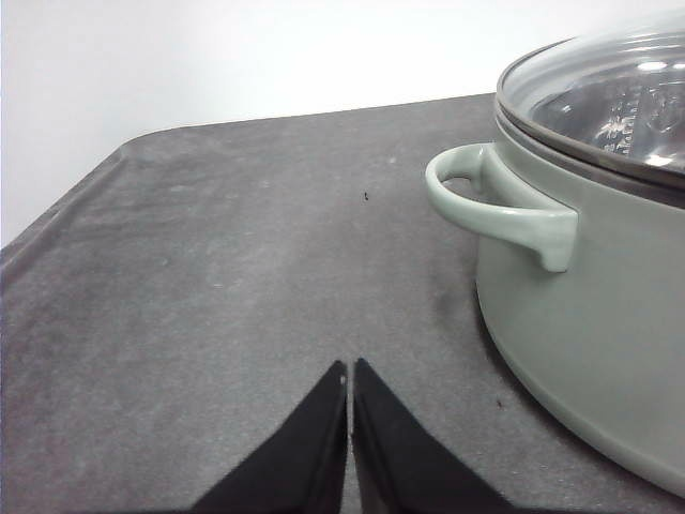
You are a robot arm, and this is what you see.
How far is the dark grey table at pixel 234,269 to the steamer at pixel 598,289? -> 0.292m
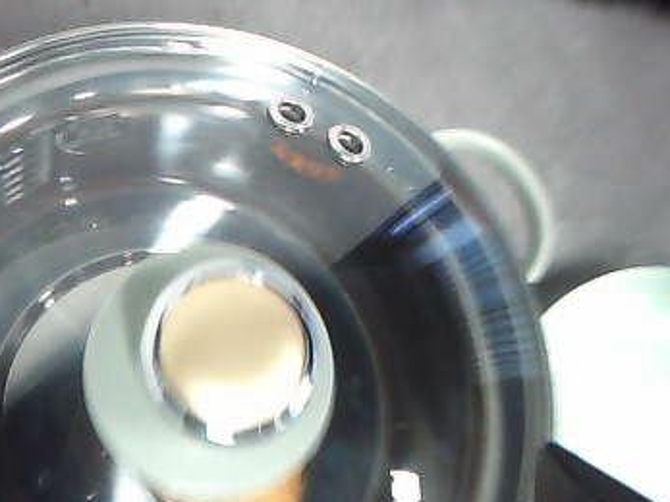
How far is pixel 474,257 to the lid knob at pixel 211,367? -> 0.137m
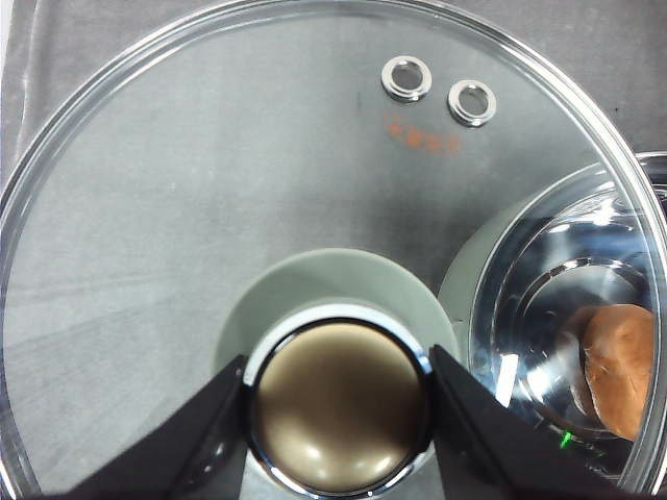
How far is the lid at pixel 210,208 to pixel 231,174? -> 0.039m
